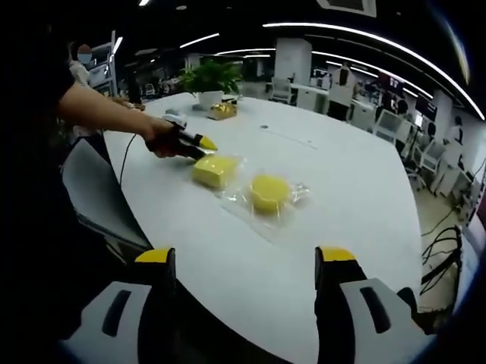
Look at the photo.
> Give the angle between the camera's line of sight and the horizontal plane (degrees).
40°.
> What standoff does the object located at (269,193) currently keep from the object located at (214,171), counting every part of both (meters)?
0.062 m.
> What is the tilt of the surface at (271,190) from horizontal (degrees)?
9°.
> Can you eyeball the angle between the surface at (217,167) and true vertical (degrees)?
89°.
